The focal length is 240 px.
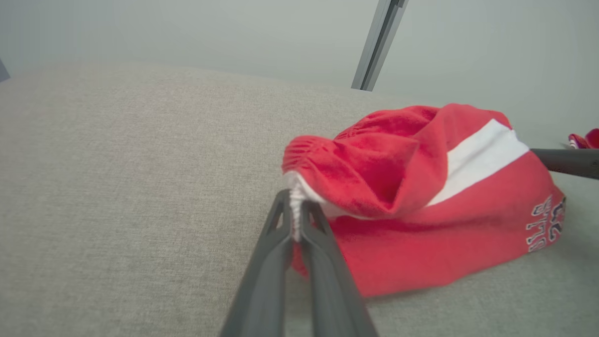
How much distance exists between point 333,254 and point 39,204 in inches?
7.72

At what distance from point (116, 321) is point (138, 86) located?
0.844 feet

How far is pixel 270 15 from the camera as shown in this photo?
0.580 m

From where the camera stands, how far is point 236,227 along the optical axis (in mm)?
163

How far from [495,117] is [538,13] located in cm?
69.7

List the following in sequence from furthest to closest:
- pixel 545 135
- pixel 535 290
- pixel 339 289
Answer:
pixel 545 135 > pixel 535 290 > pixel 339 289

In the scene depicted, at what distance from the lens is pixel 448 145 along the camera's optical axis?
0.172m

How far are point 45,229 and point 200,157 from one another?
0.107 m

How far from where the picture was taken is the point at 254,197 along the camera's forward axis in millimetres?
184

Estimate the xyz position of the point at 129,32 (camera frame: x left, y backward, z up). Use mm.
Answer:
(400, -575, 320)

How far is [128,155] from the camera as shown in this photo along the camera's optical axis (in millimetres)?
194

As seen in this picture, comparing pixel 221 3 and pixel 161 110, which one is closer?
pixel 161 110

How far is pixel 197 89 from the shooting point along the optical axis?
0.298 m

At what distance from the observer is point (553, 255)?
7.63 inches

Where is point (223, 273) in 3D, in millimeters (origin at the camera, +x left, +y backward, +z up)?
(45, -141, -62)

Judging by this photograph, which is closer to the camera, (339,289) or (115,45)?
(339,289)

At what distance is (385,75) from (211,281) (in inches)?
28.15

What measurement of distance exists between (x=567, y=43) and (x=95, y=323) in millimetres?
1092

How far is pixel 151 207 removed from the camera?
0.163 metres

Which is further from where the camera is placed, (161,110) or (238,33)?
(238,33)

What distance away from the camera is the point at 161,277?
0.133 meters

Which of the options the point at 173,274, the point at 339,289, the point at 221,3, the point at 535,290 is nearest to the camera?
the point at 339,289

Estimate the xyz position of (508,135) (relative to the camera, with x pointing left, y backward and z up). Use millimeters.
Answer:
(-165, -189, 26)
